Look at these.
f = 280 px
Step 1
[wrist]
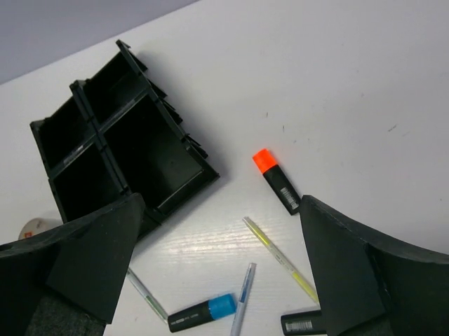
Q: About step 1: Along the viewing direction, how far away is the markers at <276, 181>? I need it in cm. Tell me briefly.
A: The markers at <276, 181> sit about 39.2 cm away.
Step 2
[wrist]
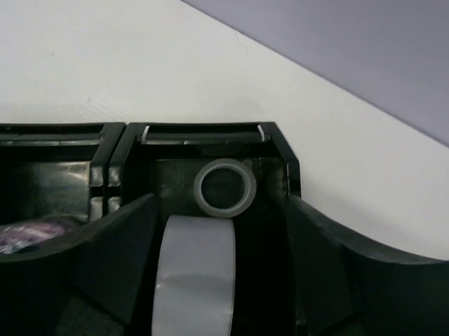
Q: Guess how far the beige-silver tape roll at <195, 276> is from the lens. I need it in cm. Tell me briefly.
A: Around 15.5 cm.
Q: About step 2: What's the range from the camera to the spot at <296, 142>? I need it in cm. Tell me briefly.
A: I'd say 26.0 cm.
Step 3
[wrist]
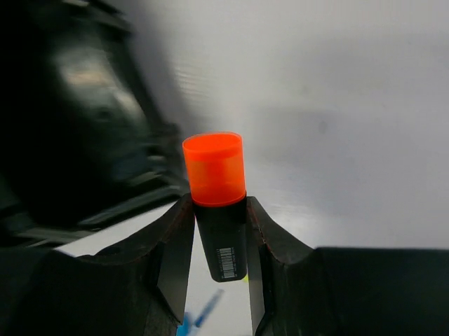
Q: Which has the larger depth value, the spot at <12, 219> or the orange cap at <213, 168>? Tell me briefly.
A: The spot at <12, 219> lies farther out.
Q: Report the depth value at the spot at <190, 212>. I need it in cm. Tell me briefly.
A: About 12.4 cm from the camera.
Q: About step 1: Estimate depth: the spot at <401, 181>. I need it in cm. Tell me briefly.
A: 34.8 cm from the camera.
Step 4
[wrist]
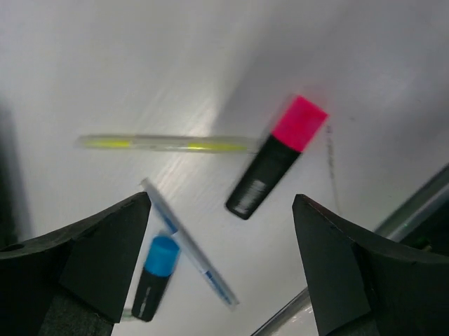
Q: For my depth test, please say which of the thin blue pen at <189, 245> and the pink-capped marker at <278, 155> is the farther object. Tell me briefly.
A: I think the thin blue pen.
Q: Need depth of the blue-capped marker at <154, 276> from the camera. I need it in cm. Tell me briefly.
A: The blue-capped marker at <154, 276> sits about 25.2 cm away.
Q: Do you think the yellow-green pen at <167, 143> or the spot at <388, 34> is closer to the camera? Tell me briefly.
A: Closer: the spot at <388, 34>
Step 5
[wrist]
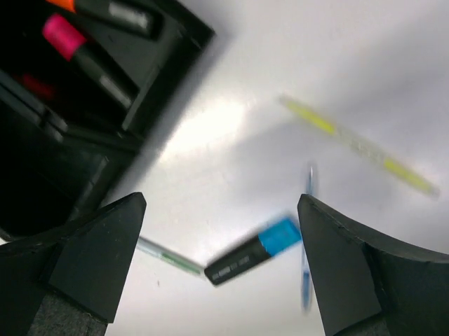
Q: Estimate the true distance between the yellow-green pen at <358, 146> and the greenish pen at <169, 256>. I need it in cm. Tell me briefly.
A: approx 21.8 cm
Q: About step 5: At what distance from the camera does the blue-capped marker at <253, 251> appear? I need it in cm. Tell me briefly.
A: Roughly 25.8 cm from the viewpoint.
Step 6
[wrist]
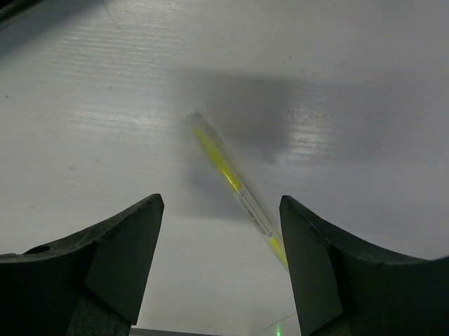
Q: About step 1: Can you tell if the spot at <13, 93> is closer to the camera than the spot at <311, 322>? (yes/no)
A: no
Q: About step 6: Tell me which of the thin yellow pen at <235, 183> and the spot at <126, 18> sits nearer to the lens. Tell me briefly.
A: The spot at <126, 18> is nearer.
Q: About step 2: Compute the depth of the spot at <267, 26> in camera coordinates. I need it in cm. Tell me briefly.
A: 26.0 cm, roughly.
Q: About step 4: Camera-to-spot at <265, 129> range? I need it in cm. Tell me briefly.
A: Looks like 20.8 cm.
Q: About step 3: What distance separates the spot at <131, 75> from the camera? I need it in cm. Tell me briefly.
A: Looks like 20.5 cm.
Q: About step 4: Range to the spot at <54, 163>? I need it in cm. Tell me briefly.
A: The spot at <54, 163> sits about 24.6 cm away.
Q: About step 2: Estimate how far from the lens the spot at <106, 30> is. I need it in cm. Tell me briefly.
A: About 25.2 cm.
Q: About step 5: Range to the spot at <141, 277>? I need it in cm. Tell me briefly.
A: It's about 31.3 cm away.
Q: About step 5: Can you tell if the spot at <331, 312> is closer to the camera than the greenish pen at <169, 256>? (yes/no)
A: yes
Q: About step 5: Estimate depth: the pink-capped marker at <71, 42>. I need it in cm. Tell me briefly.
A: Estimated at 24.4 cm.
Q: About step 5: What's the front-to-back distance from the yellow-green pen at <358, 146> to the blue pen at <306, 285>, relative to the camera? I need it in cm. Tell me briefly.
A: 4.0 cm behind.
